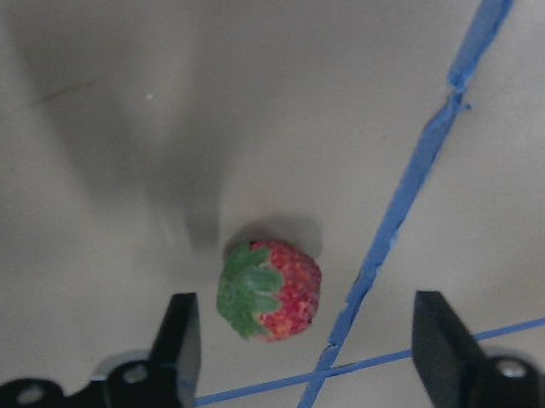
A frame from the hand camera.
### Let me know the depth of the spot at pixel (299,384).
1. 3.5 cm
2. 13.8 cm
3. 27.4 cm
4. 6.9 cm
3.

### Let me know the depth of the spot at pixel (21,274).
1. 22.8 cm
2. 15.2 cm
2.

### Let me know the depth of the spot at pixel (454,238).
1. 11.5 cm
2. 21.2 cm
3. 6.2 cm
2.

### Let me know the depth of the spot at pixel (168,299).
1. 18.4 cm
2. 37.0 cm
1.

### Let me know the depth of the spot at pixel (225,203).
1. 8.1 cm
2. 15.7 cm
2.

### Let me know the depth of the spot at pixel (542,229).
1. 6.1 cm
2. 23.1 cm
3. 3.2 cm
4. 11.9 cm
2.

